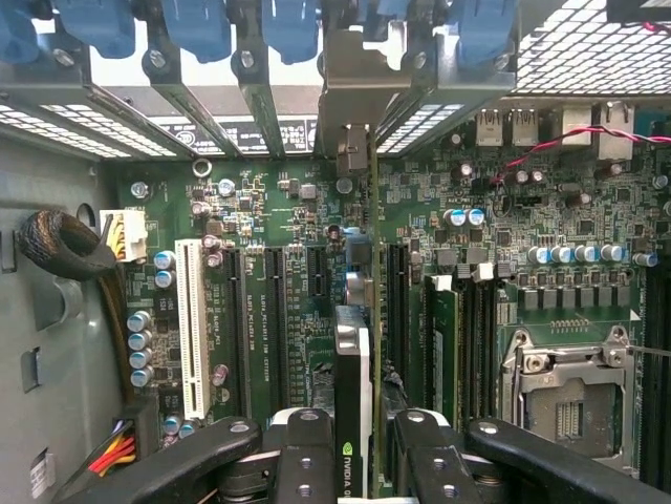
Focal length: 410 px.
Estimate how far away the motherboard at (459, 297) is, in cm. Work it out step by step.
True size ≈ 27.5 cm
Edge pixels: (127, 276), (645, 310)
Size in the image = √((645 − 127)² + (310 − 276)²) = 519 px
Distance = focal length × true size ÷ size in the image = 410 × 27.5 ÷ 519 = 21.7 cm
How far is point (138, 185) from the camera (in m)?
0.200
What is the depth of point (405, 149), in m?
0.188
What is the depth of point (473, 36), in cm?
8.9
